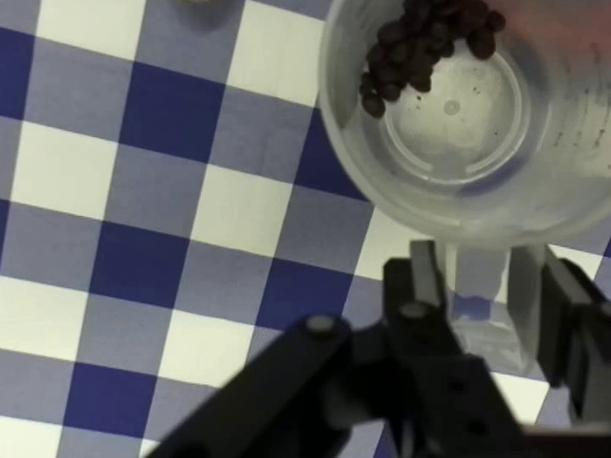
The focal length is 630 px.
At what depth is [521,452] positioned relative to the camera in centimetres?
8.3

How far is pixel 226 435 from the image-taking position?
96 millimetres

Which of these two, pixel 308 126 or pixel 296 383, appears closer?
pixel 296 383

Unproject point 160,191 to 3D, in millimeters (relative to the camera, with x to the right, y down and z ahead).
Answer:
(-73, -19, 323)

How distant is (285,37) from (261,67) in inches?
0.73

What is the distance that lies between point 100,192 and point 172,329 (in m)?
0.082

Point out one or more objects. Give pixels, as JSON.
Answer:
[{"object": "clear jug", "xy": [580, 111]}]

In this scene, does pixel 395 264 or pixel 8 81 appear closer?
pixel 395 264

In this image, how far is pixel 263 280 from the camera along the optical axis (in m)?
0.338

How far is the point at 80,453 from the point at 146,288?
10.8 cm

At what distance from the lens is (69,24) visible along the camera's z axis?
0.299 metres

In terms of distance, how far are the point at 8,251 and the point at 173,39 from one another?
0.137m

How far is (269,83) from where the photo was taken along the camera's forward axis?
12.09 inches

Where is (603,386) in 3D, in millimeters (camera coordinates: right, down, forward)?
(55, 29, 113)

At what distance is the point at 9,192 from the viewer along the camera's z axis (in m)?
0.323

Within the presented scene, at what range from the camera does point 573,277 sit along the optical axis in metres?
0.143

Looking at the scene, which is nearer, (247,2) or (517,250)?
(517,250)

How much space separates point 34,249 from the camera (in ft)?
1.090
